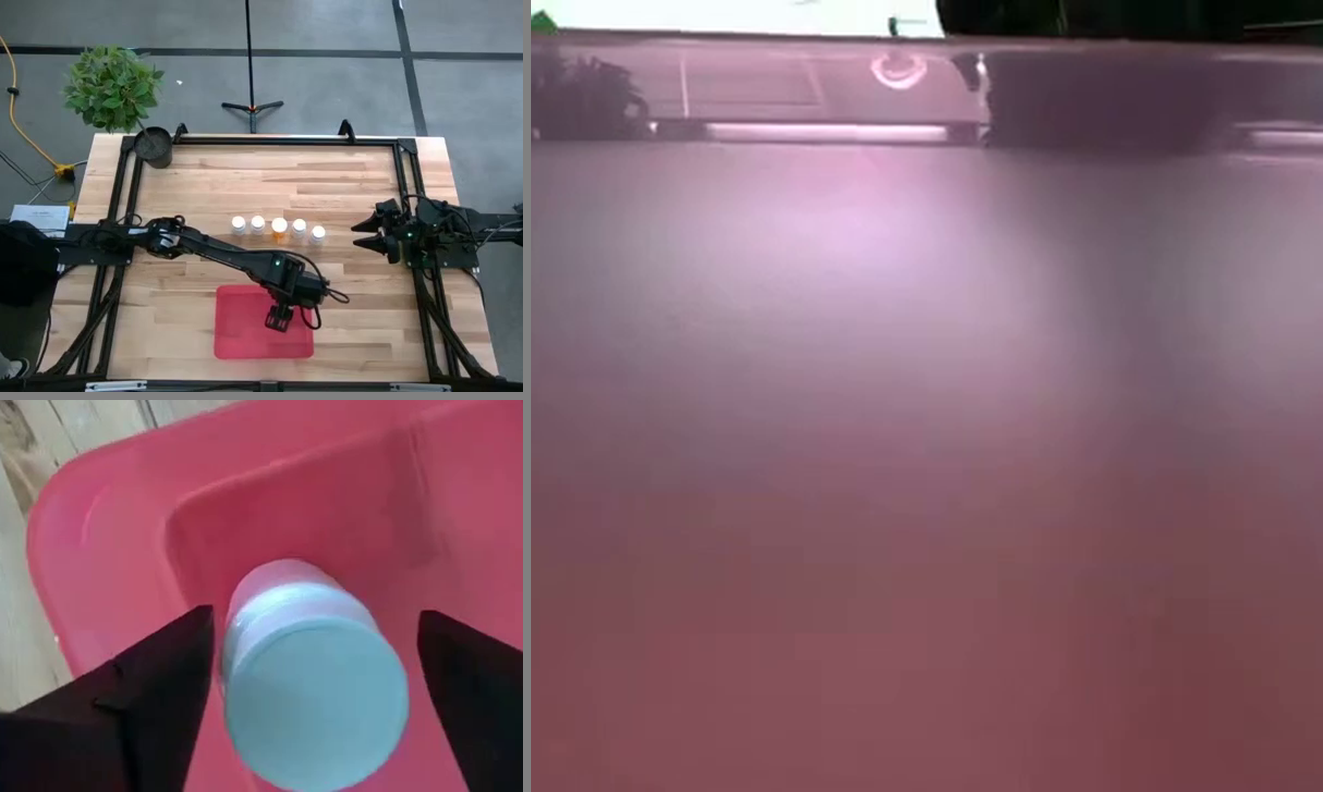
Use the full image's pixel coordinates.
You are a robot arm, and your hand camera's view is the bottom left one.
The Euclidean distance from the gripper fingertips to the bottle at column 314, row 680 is 3.1 cm.
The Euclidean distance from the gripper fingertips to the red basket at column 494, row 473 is 9.4 cm.
